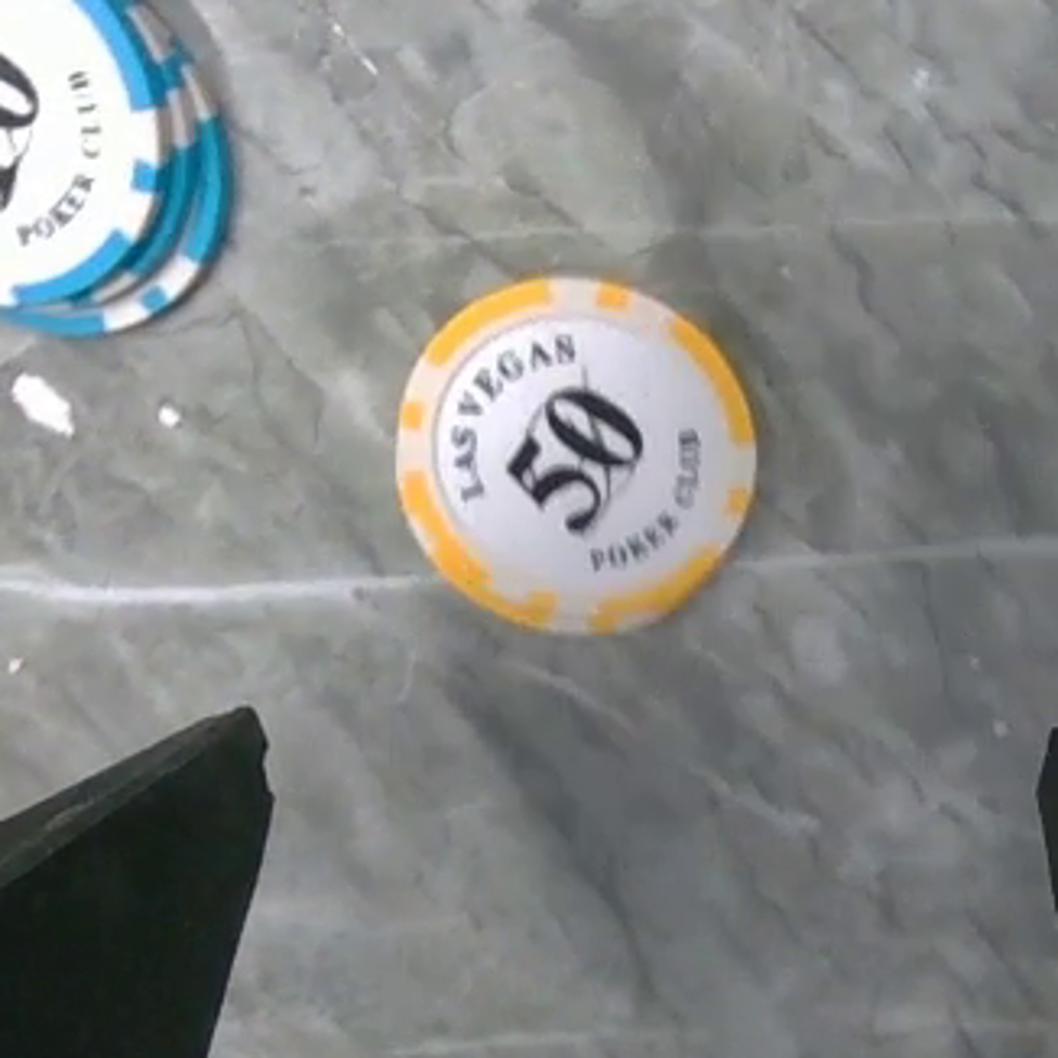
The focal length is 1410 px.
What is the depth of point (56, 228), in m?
0.149
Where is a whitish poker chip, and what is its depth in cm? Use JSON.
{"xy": [576, 413], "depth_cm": 15.4}
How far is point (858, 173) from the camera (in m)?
0.150
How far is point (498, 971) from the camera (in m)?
0.202
